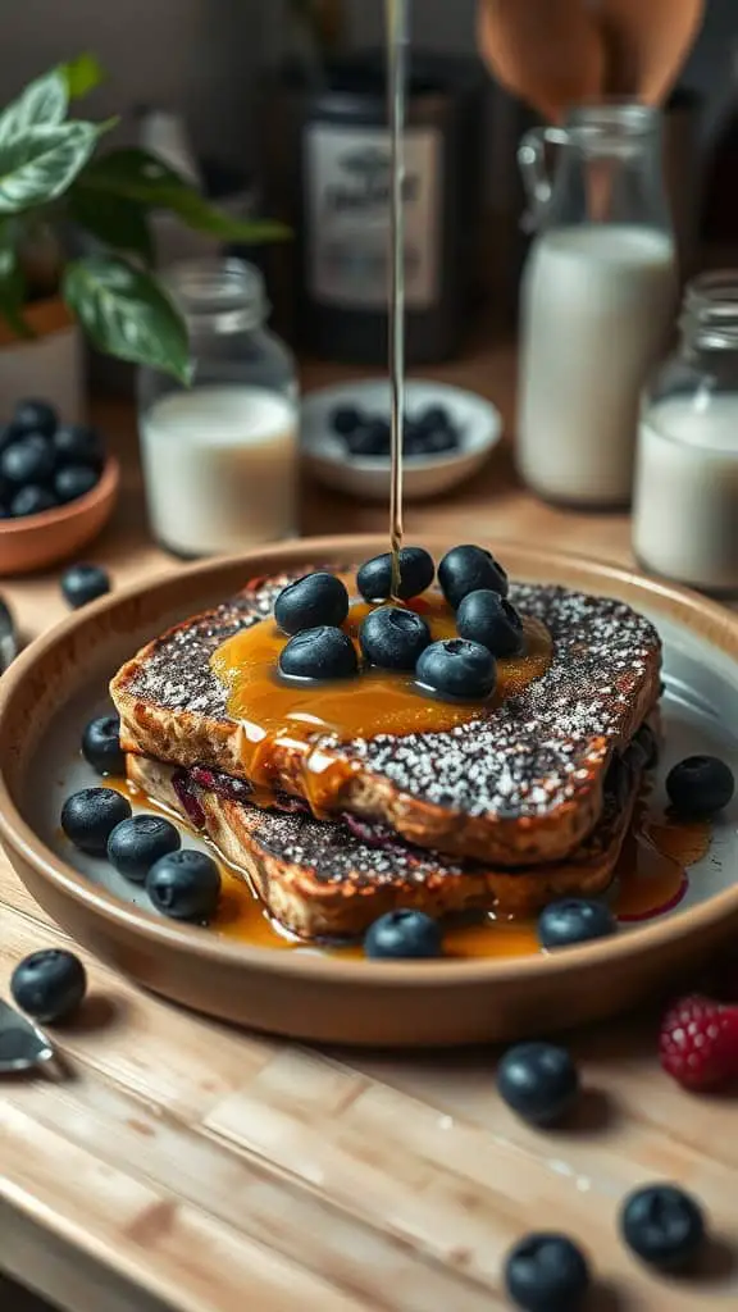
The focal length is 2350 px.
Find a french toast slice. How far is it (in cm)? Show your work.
Position in the image: (429, 774)
Edge pixels: (118, 711), (627, 739)
Size in pixels = sqrt((627 - 118)**2 + (739 - 711)**2) = 510 px
Actual size ~ 13.3 cm
Distance = focal length * actual size / size in pixels = 2350 * 13.3 / 510 = 61.3 cm
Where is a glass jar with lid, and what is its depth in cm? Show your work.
Position in the image: (222, 419)
Edge pixels: (217, 552), (224, 259)
Size in pixels = sqrt((224 - 217)**2 + (552 - 259)**2) = 293 px
Actual size ~ 9.7 cm
Distance = focal length * actual size / size in pixels = 2350 * 9.7 / 293 = 77.8 cm
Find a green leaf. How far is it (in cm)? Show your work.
Position in the image: (171, 196)
Edge pixels: (92, 164), (278, 240)
Size in pixels = sqrt((278 - 92)**2 + (240 - 164)**2) = 201 px
Actual size ~ 6.8 cm
Distance = focal length * actual size / size in pixels = 2350 * 6.8 / 201 = 79.5 cm
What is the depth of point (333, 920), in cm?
58.6
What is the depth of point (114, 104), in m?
0.932
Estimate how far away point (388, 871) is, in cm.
59.1
